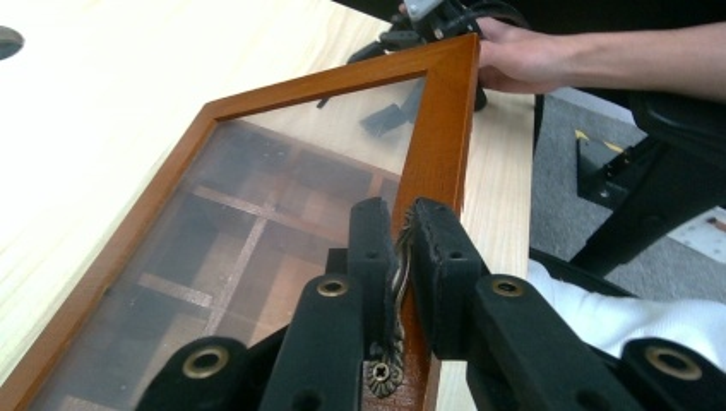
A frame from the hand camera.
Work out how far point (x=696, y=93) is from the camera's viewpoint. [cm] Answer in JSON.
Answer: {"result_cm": 33.4}
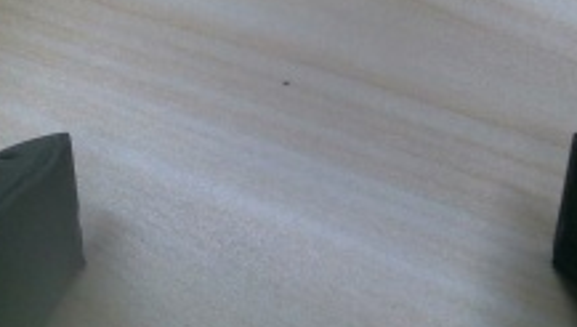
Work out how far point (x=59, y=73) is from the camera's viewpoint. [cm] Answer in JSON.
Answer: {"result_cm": 12.0}
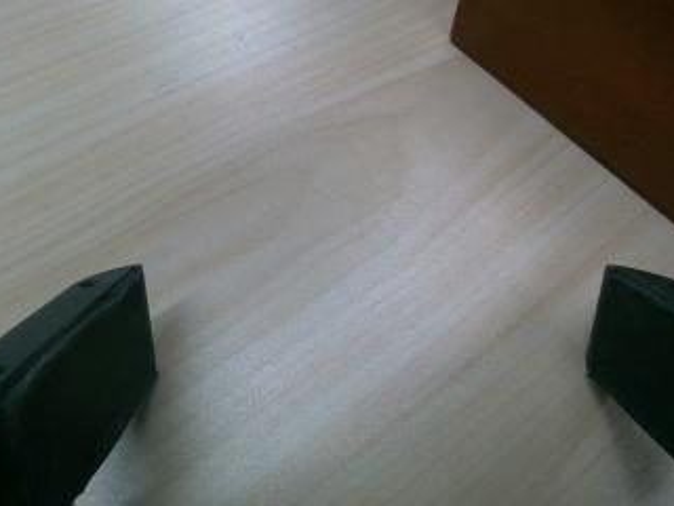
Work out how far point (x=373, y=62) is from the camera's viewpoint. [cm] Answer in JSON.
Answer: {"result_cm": 16.5}
